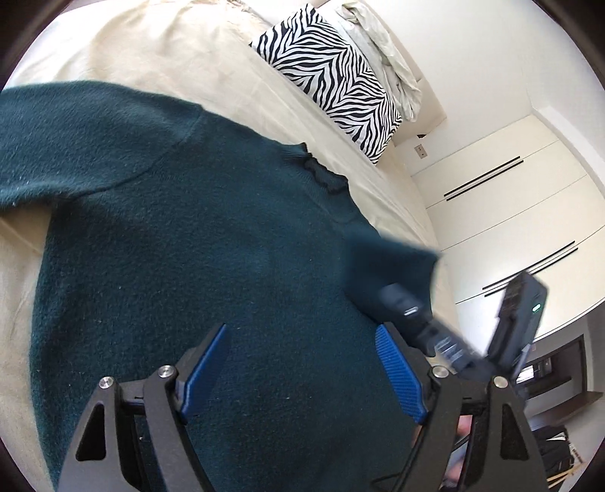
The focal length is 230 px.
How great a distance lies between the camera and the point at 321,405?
16.6cm

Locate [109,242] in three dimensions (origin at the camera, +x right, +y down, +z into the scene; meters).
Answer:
(-0.102, -0.011, 0.092)

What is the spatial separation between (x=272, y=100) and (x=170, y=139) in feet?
0.870

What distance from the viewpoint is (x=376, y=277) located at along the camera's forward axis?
258 millimetres

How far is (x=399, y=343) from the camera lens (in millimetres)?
91

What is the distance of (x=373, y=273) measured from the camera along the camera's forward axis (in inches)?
10.21

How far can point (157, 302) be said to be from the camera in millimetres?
107

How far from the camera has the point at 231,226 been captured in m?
0.166

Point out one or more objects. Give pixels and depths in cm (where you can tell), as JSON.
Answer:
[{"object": "cream bed sheet", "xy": [158, 48]}, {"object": "dark teal sweater", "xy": [197, 265], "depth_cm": 13.5}]

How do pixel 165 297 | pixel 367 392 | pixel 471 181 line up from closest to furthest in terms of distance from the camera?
pixel 165 297
pixel 367 392
pixel 471 181

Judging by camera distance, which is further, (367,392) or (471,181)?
(471,181)

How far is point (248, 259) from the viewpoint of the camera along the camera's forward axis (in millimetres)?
169

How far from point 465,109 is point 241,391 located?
259.8cm

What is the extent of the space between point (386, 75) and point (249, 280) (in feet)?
3.202

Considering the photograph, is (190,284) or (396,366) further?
(190,284)

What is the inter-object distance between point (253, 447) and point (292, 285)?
0.133 meters

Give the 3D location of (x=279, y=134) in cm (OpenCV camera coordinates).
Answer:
(-3.0, -17.9, 28.9)

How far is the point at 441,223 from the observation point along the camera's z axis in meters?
1.855
